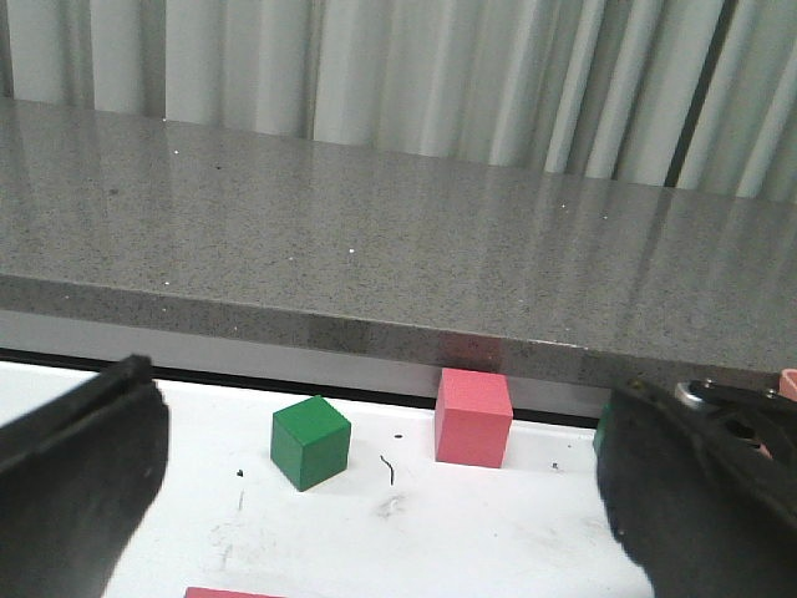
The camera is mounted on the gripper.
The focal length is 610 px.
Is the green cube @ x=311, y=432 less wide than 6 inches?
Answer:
yep
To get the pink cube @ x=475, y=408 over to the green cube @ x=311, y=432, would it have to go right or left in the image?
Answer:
left
